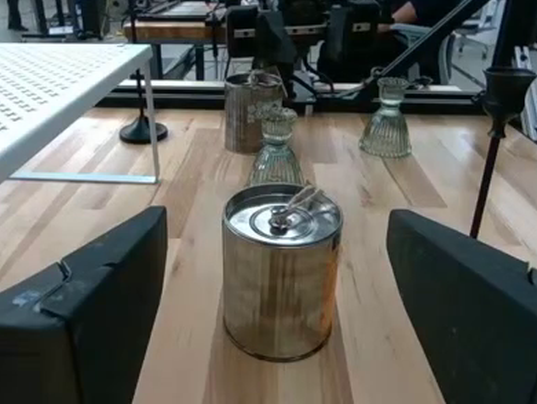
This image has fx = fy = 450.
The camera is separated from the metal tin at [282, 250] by 0.256 metres.
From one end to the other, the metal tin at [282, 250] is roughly 0.112 metres.
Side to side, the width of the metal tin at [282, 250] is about 0.072 metres.
